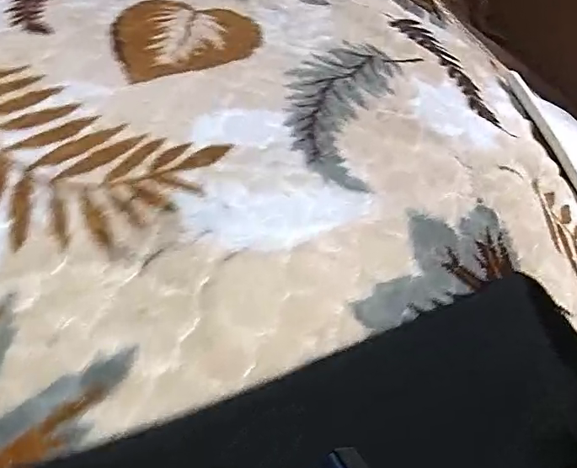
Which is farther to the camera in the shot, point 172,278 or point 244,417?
point 172,278

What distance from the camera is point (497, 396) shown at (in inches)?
7.95

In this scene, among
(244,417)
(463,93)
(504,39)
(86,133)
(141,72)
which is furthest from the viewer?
(504,39)

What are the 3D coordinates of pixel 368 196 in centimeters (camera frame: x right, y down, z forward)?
(4.6, -2.2, 29.4)

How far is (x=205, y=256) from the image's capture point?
219 millimetres

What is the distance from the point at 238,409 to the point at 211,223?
0.095m

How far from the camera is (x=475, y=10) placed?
2.237 ft

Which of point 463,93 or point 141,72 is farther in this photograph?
point 463,93

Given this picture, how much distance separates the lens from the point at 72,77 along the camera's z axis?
283mm

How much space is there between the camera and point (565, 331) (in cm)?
24.3

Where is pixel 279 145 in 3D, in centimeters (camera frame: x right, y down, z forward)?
(-0.4, -5.1, 29.9)

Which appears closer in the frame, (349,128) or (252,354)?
(252,354)

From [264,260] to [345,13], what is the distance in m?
0.358

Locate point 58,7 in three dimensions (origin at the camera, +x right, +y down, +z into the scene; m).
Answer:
(-0.165, -0.185, 0.352)

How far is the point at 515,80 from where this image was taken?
512mm

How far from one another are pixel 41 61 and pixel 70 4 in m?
0.106

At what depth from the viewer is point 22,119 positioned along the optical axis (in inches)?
9.61

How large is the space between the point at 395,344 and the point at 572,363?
105mm

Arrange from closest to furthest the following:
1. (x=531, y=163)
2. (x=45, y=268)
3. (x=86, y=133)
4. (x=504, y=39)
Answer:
(x=45, y=268), (x=86, y=133), (x=531, y=163), (x=504, y=39)

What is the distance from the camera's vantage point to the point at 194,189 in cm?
24.4

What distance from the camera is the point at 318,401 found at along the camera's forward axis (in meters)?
0.176

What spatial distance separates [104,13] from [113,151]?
0.599 feet

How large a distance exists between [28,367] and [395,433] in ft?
0.439
